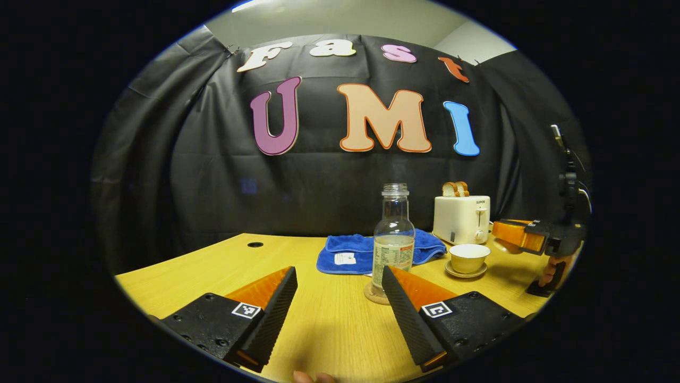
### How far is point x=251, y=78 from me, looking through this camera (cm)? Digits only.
47.6

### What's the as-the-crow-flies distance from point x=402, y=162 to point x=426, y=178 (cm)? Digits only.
9.6

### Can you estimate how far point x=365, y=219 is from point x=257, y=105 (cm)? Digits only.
57.9

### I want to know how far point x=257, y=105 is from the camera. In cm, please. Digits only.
47.6

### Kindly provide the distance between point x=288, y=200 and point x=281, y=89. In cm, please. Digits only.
44.5

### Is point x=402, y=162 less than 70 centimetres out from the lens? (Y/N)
Y

